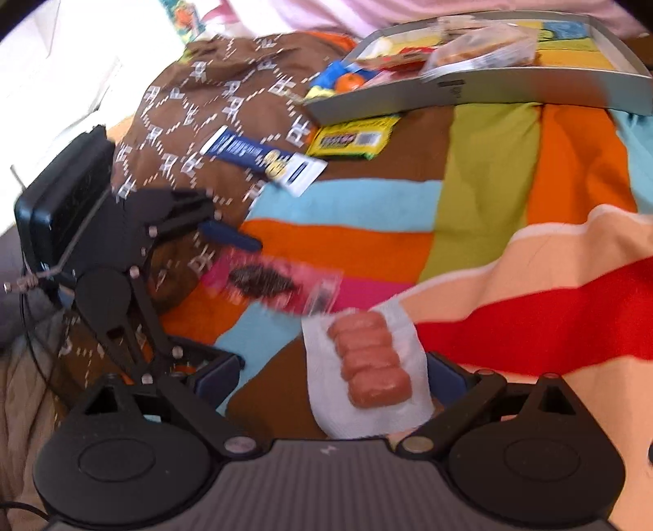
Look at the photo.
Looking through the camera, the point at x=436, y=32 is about 0.318 meters away.
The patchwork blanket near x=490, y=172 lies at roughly 0.178 meters from the camera.
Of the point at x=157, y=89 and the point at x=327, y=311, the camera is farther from the point at x=157, y=89.
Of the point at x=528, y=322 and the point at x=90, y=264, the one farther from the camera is the point at x=90, y=264.
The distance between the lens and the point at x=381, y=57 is 0.232 meters.
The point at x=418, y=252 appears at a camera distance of 0.205 meters.
